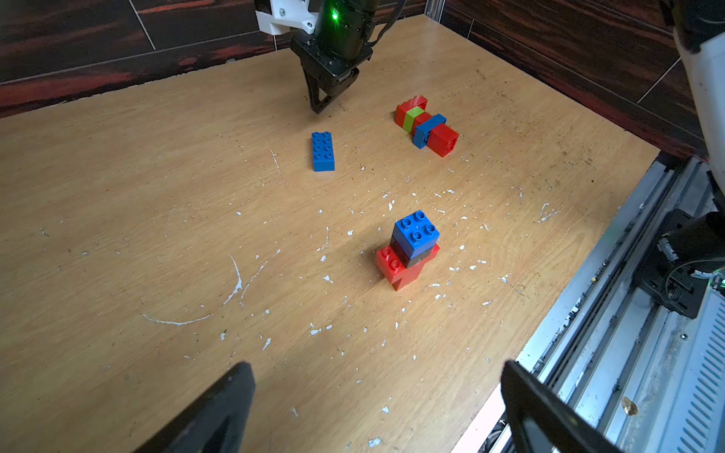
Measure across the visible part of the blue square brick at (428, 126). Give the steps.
Real span ~ 6.8 cm
Edge pixels: (414, 144), (440, 114)
Apparent span = sqrt((440 - 414)**2 + (144 - 114)**2) = 40 px
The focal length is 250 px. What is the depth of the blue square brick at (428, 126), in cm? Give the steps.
Depth = focal length * real span / apparent span = 250 * 6.8 / 40 = 42.5 cm
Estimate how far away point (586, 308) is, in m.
0.33
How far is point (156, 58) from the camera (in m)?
0.45
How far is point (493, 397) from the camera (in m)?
0.26
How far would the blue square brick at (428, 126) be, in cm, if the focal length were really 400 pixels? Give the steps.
Depth = focal length * real span / apparent span = 400 * 6.8 / 40 = 68.0 cm
